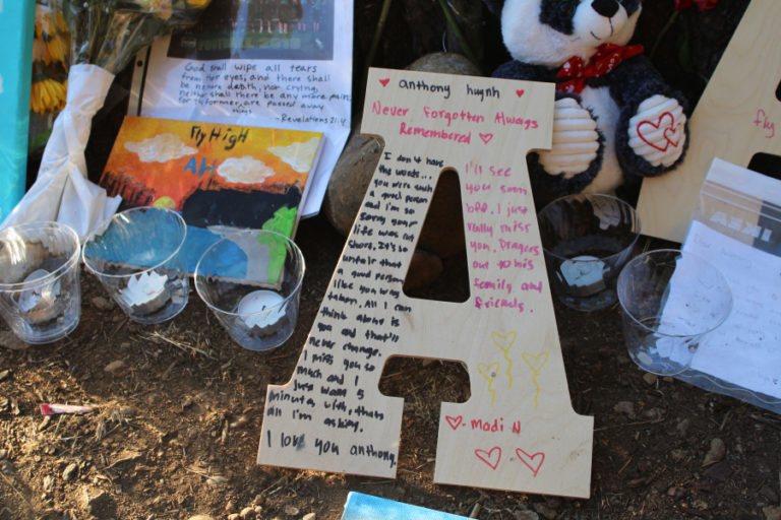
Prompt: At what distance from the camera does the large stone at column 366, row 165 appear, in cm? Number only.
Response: 87.9

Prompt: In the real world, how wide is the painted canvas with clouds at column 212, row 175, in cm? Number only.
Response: 18.9

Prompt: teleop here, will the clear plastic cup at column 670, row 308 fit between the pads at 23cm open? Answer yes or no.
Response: Yes.

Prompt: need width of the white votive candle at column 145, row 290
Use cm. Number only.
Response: 4.1

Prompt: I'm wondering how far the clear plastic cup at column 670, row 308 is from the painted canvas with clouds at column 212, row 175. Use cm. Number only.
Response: 43.5

